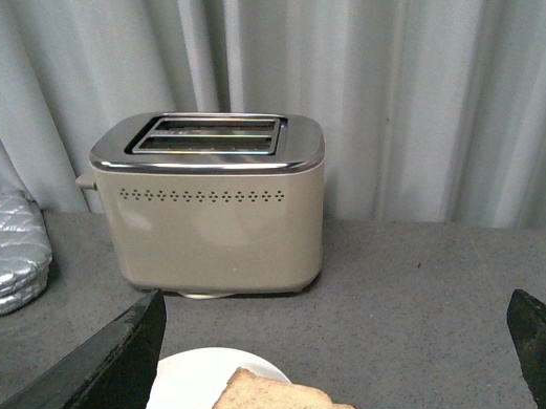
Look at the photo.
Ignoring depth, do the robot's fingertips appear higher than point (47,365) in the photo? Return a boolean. True.
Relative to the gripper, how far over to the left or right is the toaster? Left by 91 mm.
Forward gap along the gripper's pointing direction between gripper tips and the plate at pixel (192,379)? 192 mm.
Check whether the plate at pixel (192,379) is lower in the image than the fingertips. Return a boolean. True.
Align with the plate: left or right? Left.
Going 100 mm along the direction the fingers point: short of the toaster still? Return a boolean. True
